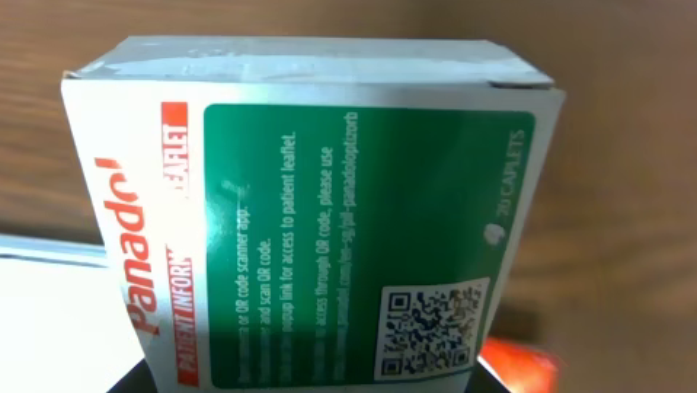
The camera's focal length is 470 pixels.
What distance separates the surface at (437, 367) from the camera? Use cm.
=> 6.4 cm
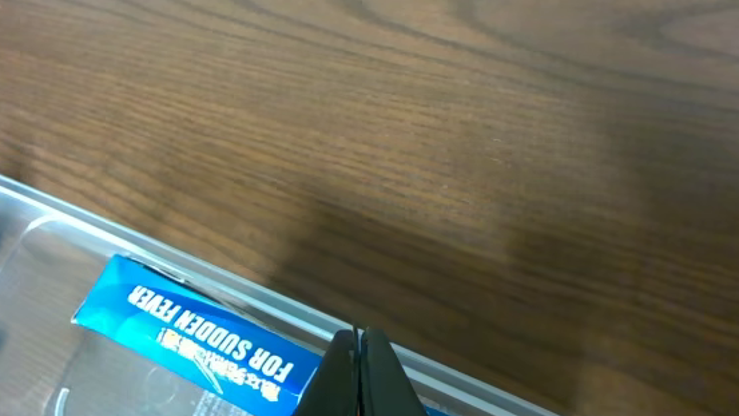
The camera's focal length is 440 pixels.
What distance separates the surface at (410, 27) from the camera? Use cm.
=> 28.4 cm
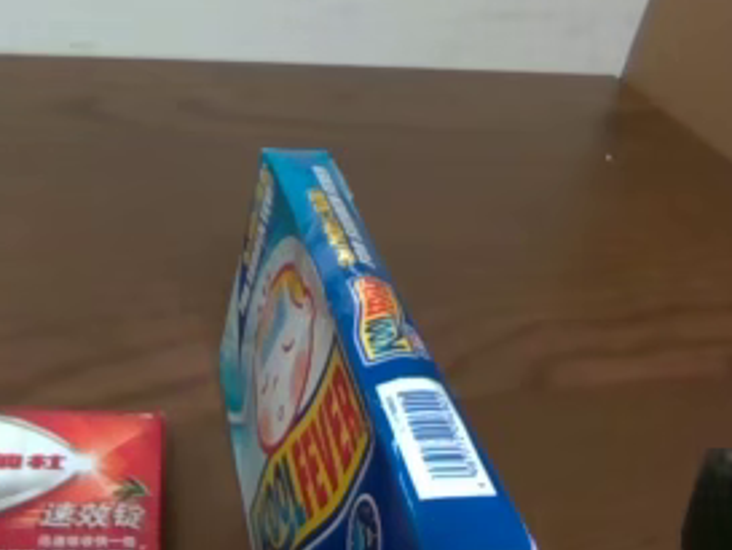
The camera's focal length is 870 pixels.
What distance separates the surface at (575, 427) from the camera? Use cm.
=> 38.1 cm
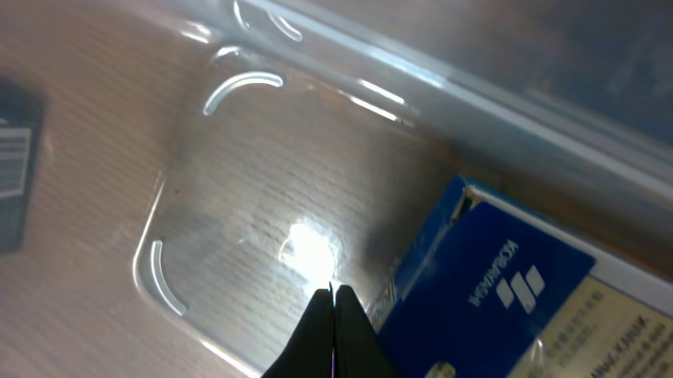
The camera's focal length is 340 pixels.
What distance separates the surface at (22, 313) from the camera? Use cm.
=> 16.1 cm
